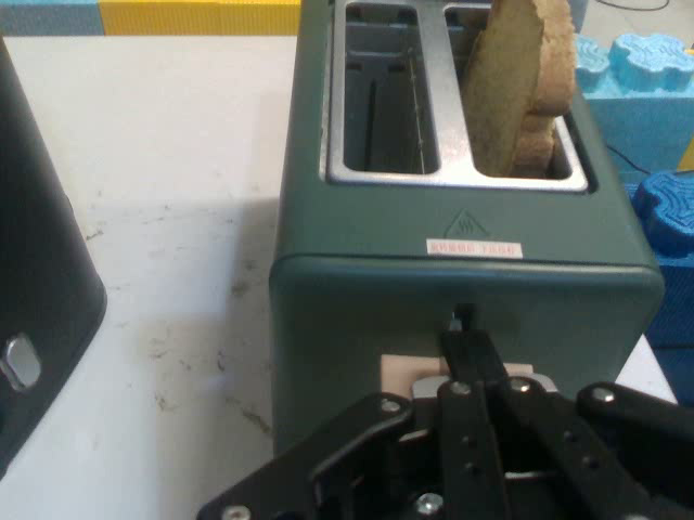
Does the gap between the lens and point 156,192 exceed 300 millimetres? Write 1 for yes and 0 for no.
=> 1
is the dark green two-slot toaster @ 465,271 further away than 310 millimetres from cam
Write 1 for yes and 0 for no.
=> 0
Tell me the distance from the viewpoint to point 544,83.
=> about 233 millimetres
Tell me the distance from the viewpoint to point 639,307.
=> about 208 millimetres
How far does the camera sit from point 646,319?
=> about 213 millimetres
